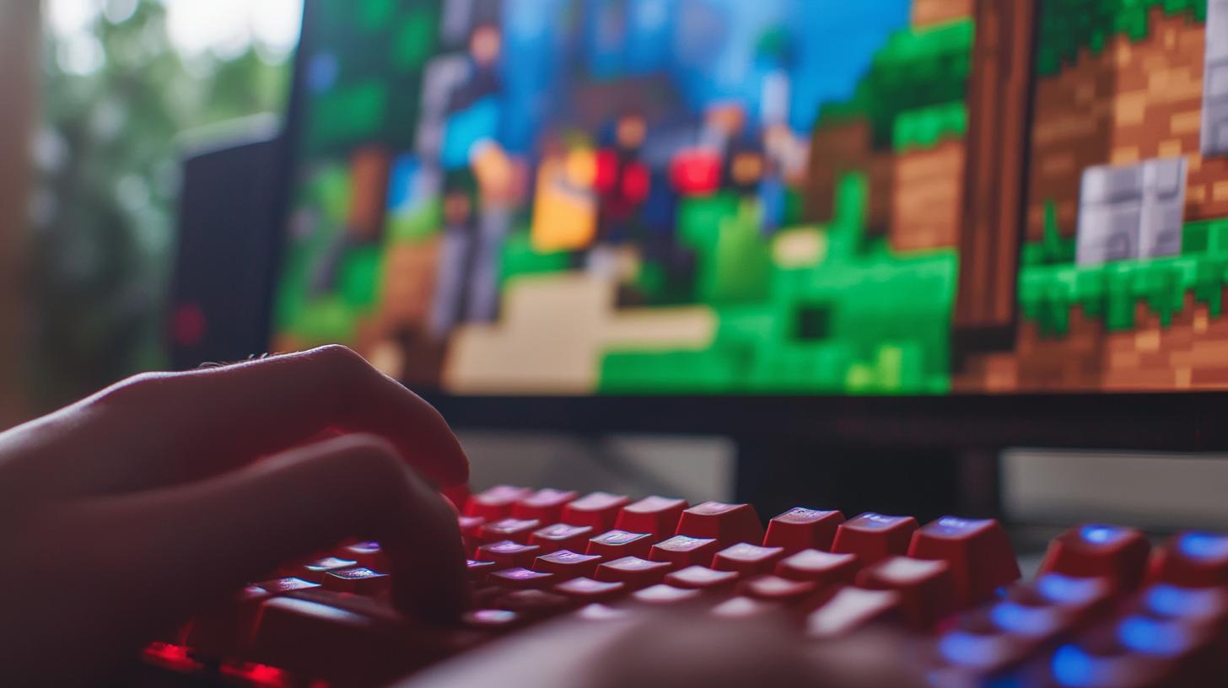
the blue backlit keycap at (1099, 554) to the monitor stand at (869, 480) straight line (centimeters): 15
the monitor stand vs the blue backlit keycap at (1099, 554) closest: blue backlit keycap
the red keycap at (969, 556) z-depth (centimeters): 21
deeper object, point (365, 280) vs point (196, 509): point (365, 280)
